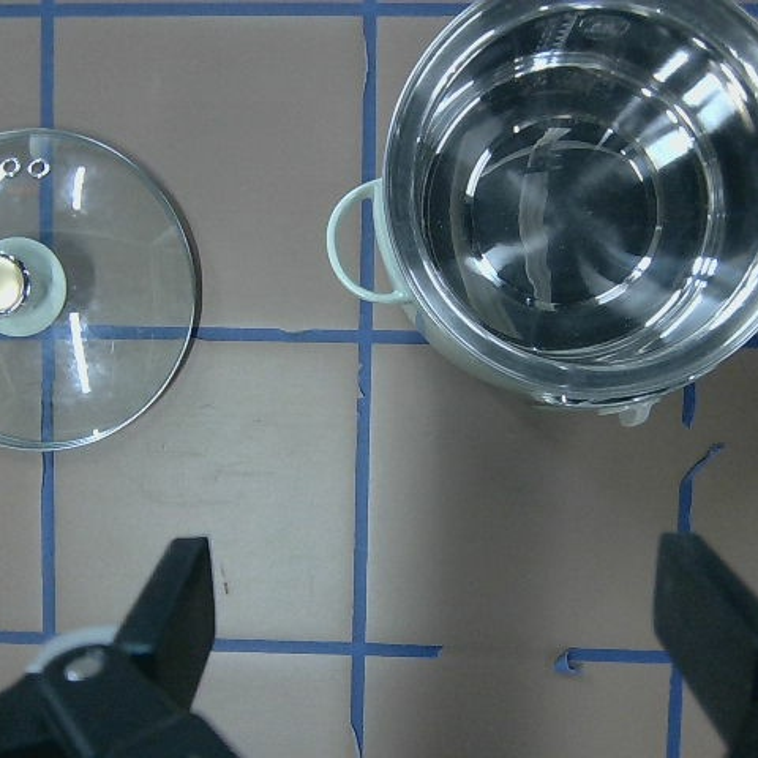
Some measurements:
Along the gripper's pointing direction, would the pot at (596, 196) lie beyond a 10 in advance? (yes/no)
Yes

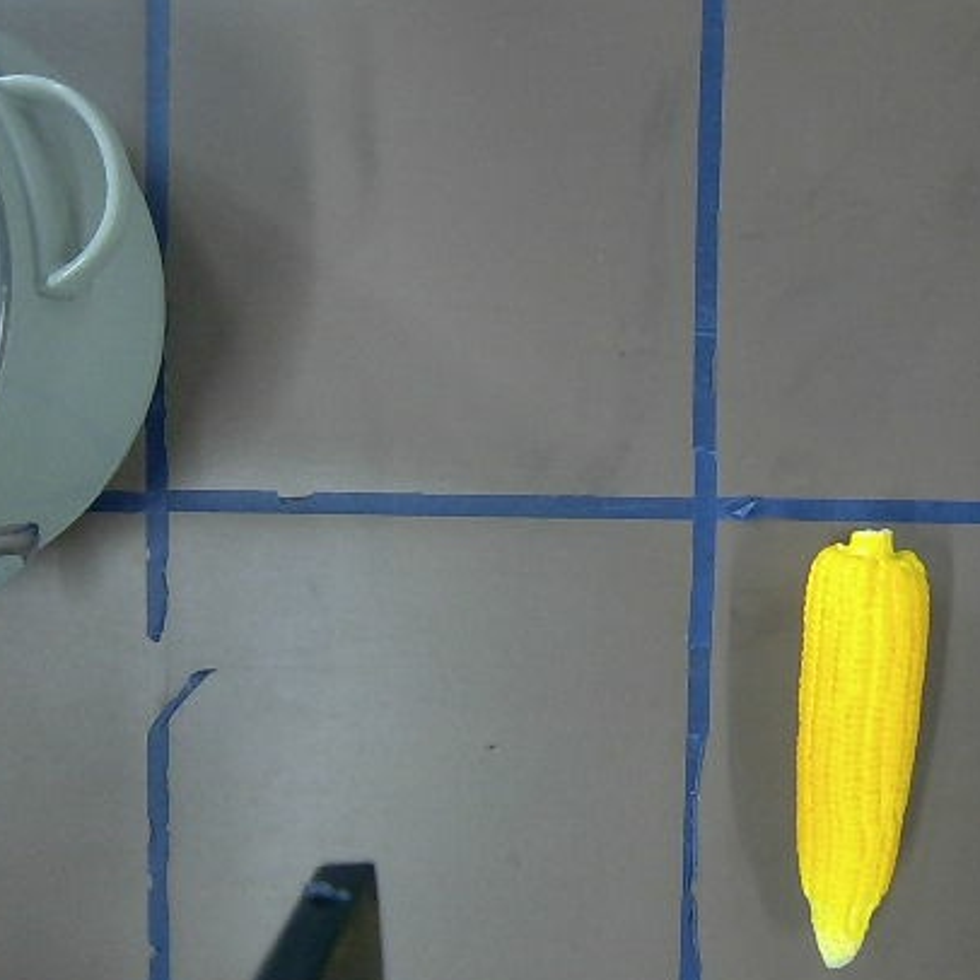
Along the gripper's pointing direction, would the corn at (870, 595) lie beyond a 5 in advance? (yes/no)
Yes

